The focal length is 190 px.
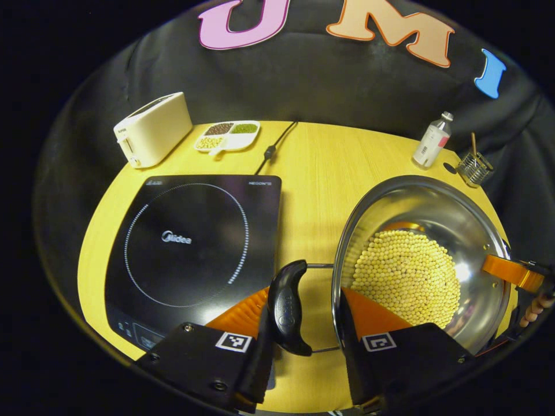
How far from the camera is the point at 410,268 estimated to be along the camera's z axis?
166mm

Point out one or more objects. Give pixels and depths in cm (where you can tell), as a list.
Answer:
- black curved handle (287, 306): 10.0 cm
- round steel pot (424, 202): 16.9 cm
- pale wooden table (314, 173): 34.6 cm
- black glass induction cooktop (192, 242)

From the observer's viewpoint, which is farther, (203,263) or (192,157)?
(192,157)

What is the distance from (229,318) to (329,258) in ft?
0.59

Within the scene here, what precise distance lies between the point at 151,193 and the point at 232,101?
0.38 metres

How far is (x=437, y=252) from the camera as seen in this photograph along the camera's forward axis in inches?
6.82

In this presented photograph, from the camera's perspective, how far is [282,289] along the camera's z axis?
11.0 cm

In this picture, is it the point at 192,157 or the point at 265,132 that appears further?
the point at 265,132

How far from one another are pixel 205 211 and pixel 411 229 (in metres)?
0.27

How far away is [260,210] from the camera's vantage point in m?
0.24

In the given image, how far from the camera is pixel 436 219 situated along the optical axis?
17.5 cm

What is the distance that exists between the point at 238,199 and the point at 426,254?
26.7cm

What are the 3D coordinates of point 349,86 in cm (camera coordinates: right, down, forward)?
(16.9, -36.5, 35.9)

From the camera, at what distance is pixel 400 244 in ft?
0.61

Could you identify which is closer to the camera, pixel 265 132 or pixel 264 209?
pixel 264 209

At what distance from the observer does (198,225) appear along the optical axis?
0.736 feet

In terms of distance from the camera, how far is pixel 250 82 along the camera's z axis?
0.39m

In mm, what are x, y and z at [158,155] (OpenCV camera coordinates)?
(-299, -143, 368)
